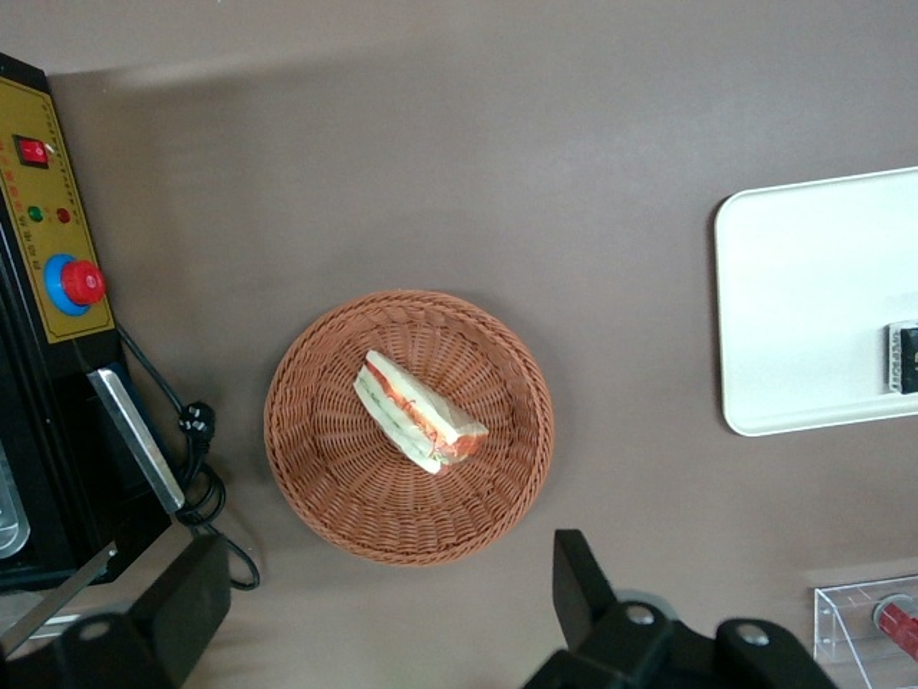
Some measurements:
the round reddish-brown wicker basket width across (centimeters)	28.9
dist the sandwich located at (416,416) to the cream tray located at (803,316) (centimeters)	43.0
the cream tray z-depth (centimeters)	59.6
